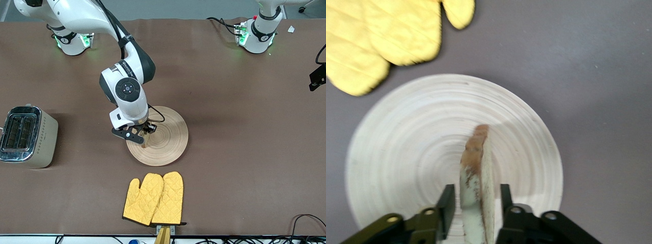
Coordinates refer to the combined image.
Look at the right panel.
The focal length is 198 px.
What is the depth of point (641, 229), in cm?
32.1
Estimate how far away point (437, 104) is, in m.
0.277
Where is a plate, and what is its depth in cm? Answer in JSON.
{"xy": [403, 153], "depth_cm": 29.4}
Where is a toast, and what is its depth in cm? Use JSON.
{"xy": [475, 183], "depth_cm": 14.1}
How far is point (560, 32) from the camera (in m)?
0.296
